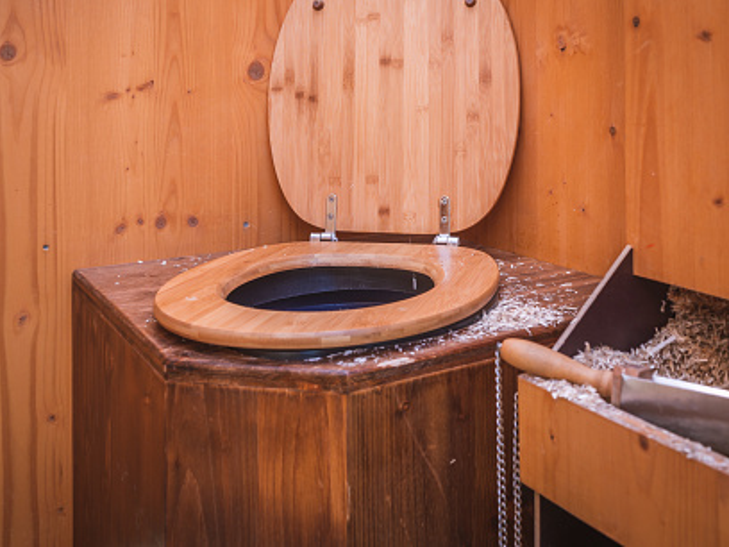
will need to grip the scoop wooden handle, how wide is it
2.8 cm
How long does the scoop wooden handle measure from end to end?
12.0 cm
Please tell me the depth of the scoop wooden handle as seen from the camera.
98.2 cm
